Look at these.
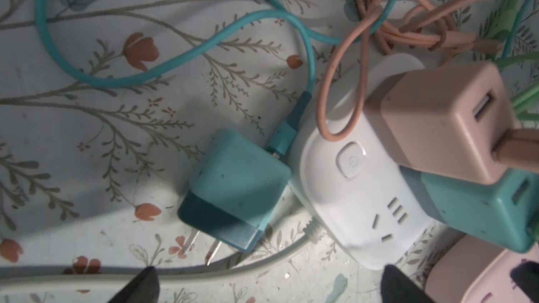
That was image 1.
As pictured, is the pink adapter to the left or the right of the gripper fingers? right
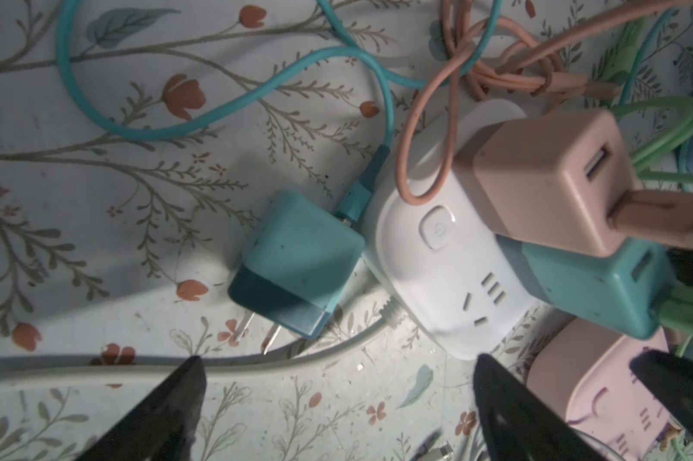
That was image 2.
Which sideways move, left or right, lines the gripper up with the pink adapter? right
